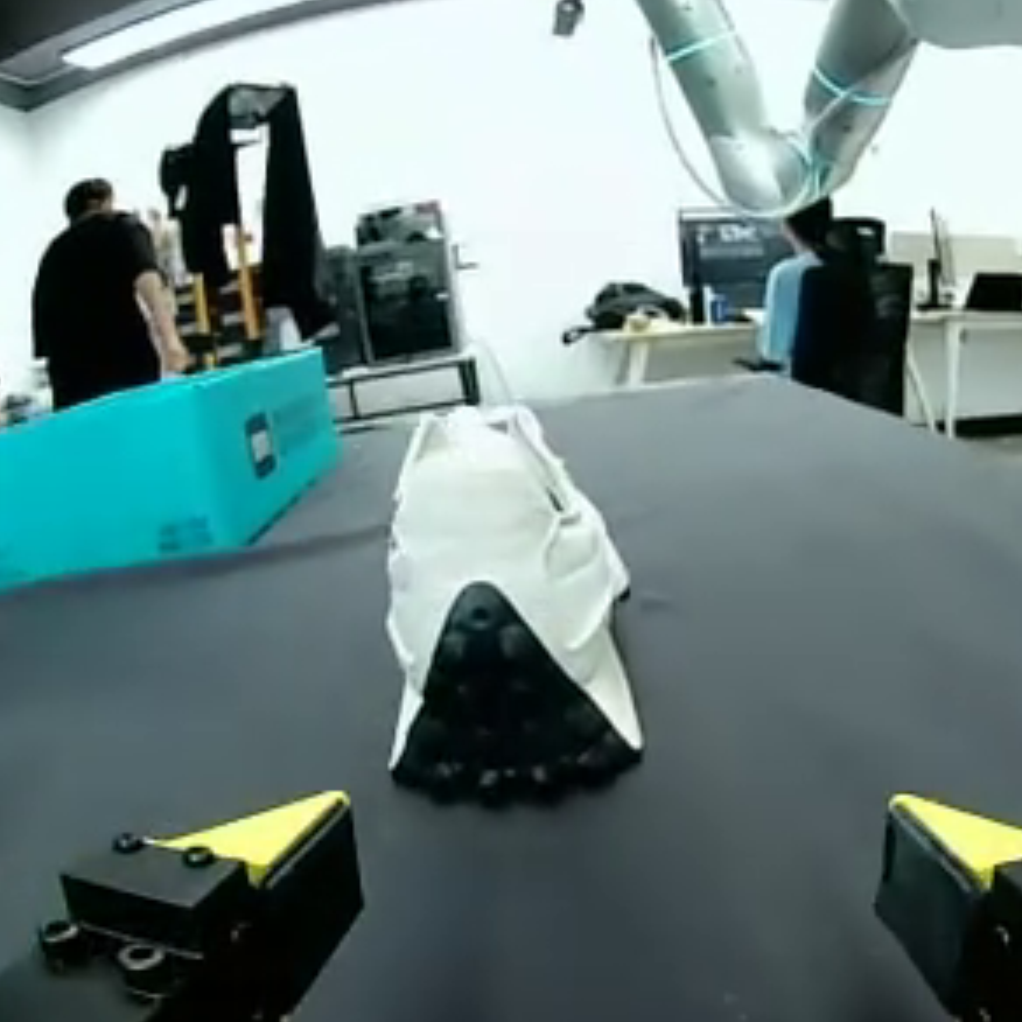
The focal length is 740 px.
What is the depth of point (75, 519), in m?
0.50
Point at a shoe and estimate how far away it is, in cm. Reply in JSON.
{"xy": [509, 579], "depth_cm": 23.4}
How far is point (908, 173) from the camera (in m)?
3.21
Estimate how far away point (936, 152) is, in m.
3.19
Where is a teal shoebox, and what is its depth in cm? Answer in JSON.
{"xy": [183, 467], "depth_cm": 49.9}
